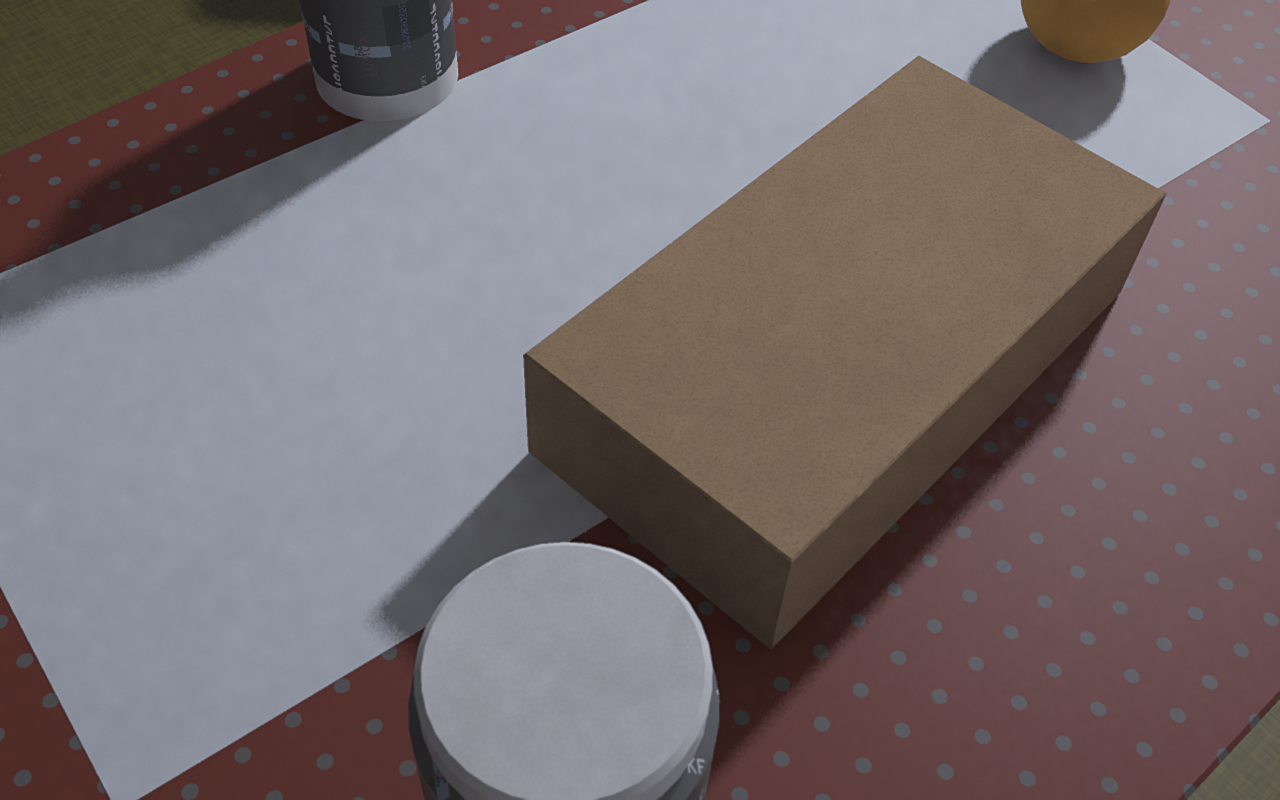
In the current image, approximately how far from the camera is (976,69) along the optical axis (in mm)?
685

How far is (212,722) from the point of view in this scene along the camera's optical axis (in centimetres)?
45.5

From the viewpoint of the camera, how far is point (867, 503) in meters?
0.463

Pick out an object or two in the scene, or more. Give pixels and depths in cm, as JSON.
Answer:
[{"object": "box", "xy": [833, 339], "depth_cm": 49.0}]

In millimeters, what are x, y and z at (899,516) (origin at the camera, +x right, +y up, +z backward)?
(99, -44, -513)

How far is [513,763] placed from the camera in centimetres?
31.8

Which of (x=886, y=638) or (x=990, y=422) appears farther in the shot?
(x=990, y=422)

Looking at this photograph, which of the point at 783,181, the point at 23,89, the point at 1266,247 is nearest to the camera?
the point at 783,181

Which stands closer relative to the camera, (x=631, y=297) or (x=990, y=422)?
(x=631, y=297)

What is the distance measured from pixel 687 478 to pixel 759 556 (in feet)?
0.115

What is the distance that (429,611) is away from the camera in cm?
48.4

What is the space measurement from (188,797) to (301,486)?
0.124 meters

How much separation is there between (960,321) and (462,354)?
0.201 meters

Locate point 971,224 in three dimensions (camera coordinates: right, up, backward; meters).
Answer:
(0.130, 0.069, -0.529)

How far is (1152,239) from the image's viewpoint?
0.614 m

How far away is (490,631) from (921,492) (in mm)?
232

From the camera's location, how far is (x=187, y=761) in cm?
44.7

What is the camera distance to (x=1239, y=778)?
1196 millimetres
